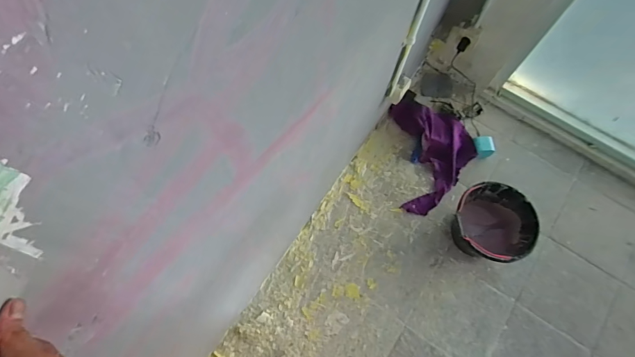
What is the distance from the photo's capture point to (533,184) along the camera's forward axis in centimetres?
138.7

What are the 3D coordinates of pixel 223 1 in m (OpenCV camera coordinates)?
(-0.081, -0.153, 0.333)

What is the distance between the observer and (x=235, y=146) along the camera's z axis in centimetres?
52.4

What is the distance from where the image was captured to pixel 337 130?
1.03 meters

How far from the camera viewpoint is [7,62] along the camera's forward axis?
0.688ft

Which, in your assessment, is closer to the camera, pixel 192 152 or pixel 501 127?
pixel 192 152

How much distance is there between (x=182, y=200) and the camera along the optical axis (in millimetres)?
483

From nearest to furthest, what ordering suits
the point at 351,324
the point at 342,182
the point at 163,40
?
1. the point at 163,40
2. the point at 351,324
3. the point at 342,182

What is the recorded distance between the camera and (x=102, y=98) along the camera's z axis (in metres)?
0.28

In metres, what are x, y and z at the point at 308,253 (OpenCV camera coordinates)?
(-0.035, 0.281, 1.452)

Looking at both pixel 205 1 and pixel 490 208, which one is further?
pixel 490 208

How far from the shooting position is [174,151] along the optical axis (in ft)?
1.31

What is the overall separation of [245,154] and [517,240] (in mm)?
1189

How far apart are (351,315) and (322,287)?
0.14 m

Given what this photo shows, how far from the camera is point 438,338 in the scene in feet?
4.53

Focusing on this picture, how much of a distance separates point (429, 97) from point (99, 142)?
5.181 ft

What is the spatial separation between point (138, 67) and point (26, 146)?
0.09 meters

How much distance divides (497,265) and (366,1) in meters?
1.18

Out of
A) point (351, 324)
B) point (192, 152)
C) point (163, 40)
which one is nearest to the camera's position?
point (163, 40)

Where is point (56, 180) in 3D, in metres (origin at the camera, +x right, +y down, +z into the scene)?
(-0.196, 0.001, 0.290)

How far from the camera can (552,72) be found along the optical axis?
151.8 cm

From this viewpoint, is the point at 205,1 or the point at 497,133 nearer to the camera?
the point at 205,1

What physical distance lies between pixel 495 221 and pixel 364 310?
58.3 centimetres
